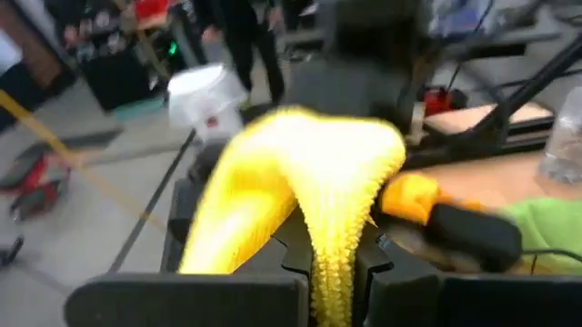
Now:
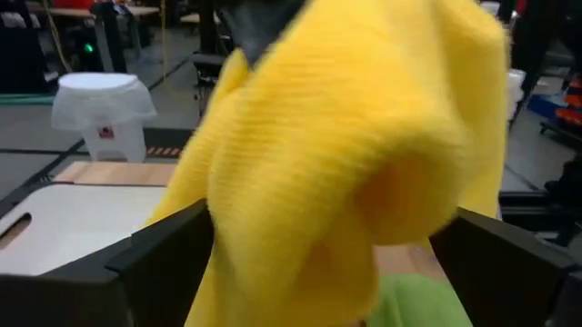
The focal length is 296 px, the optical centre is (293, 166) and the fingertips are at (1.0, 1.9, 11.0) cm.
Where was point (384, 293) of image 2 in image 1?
[519, 213]
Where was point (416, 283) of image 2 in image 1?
[548, 205]
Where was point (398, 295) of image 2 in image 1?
[533, 214]
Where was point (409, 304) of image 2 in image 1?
[544, 220]
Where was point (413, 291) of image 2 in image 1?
[547, 209]
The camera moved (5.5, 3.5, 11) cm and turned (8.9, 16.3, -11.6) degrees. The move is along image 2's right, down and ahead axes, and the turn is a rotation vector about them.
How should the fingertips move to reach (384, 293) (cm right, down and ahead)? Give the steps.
In image 1: (519, 213)
Lens distortion: small, but the point shifts too little to triangulate reliably
Depth by eye ≈ 29.0 cm
Right of the camera ≈ 9.0 cm
Down from the camera ≈ 12.6 cm
From the fingertips = (right, down, depth) - fingertips = (9.0, 12.6, 29.0) - (1.0, 1.9, 11.0) = (8.0, 10.7, 18.0) cm
Between the fingers? no
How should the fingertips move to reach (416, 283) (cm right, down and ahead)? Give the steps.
In image 1: (548, 205)
Lens distortion: small
Corrected for the turn = (548, 205) rotated by (-8.9, -16.3, 11.6) degrees = (420, 279)
Parallax in x = 420 - 416 = 4 px, too small to triangulate
Depth by eye ≈ 30.4 cm
Right of the camera ≈ 12.7 cm
Down from the camera ≈ 12.2 cm
From the fingertips = (right, down, depth) - fingertips = (12.7, 12.2, 30.4) - (1.0, 1.9, 11.0) = (11.7, 10.3, 19.4) cm
Between the fingers? no
